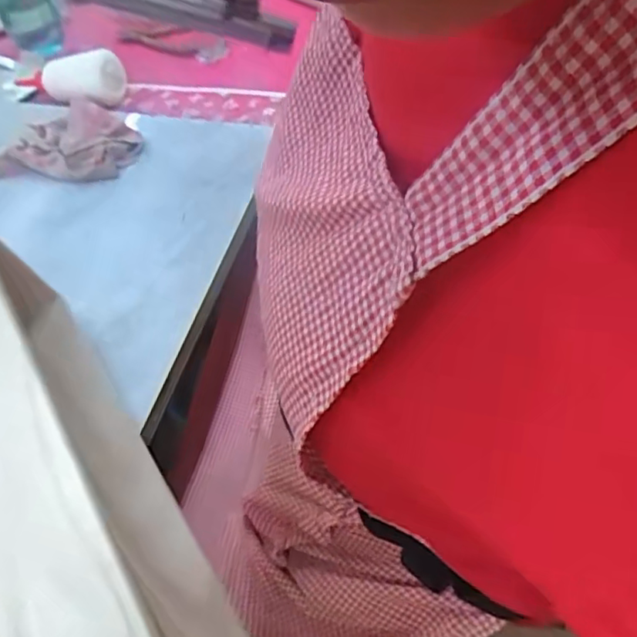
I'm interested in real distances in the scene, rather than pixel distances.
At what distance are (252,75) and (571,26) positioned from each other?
0.774 metres

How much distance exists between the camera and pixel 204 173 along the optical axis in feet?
2.087

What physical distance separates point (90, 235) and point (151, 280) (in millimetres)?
99

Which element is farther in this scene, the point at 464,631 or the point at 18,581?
the point at 464,631

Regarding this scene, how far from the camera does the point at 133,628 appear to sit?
0.750 feet

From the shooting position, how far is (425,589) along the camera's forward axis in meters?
0.361

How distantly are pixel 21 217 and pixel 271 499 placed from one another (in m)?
0.410

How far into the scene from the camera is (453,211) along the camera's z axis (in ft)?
0.538

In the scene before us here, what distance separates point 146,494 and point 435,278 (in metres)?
0.292

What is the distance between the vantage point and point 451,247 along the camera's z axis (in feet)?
0.521

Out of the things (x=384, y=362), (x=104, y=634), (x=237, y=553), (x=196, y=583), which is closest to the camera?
(x=384, y=362)

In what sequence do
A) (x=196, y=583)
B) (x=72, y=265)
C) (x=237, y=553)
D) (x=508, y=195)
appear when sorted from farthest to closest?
(x=72, y=265), (x=237, y=553), (x=196, y=583), (x=508, y=195)

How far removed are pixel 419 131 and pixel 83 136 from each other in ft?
1.841

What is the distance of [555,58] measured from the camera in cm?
13.2

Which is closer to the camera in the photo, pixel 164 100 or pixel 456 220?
pixel 456 220

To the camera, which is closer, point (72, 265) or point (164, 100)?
point (72, 265)

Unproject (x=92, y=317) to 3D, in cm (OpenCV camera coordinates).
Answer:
(-19.4, -0.1, 49.8)

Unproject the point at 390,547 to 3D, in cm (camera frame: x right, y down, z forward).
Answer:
(4.6, 14.7, 37.2)

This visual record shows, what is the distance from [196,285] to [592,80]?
445 millimetres

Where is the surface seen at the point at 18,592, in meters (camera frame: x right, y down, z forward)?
(-0.128, 0.117, 0.247)

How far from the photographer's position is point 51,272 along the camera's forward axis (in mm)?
528

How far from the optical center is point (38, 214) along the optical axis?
0.612 metres

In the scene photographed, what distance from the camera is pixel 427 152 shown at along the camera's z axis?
8.12 inches
